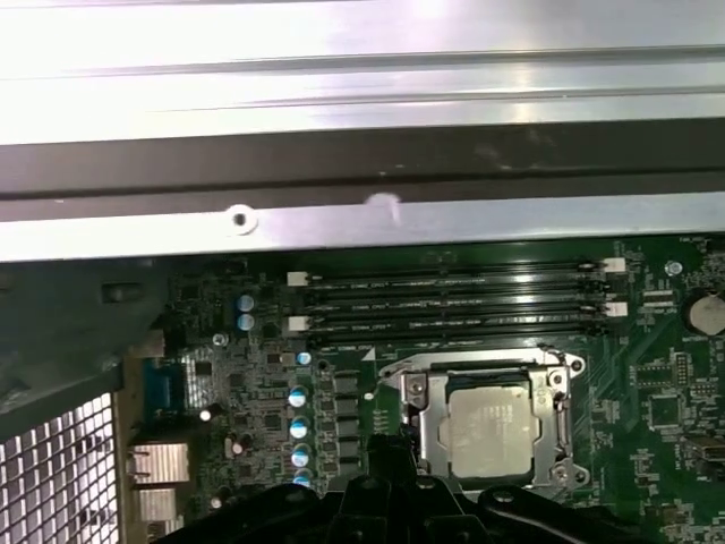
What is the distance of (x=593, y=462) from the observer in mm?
226

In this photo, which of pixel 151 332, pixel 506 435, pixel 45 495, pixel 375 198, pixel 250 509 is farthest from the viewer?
pixel 506 435

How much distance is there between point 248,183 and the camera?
0.071 metres

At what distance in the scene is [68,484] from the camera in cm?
15.3

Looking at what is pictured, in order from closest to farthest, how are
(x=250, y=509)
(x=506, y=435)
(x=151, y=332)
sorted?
(x=250, y=509) < (x=151, y=332) < (x=506, y=435)

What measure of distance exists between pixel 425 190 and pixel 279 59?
19.7 cm

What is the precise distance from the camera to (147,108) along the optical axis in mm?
233

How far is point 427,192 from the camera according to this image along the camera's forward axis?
0.072 m

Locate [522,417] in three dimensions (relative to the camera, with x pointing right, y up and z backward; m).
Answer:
(0.078, -0.068, -0.217)

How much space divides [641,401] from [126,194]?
25.0 centimetres

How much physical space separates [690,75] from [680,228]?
0.228 meters

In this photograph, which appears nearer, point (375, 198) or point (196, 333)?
point (375, 198)

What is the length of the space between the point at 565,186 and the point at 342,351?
16.5 cm

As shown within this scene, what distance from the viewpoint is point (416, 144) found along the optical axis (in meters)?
0.071

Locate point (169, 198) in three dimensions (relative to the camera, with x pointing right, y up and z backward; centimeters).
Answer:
(-3.1, 1.3, -7.2)

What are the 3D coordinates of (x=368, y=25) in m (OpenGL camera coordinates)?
(0.004, 0.132, -0.233)

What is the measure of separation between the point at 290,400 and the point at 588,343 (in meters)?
0.151

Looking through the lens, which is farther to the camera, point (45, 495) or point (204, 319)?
point (204, 319)

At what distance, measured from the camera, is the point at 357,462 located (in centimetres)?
21.8

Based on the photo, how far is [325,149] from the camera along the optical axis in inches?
2.79

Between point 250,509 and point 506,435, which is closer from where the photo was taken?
point 250,509

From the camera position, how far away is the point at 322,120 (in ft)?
0.775

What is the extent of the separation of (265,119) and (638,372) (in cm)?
23.2
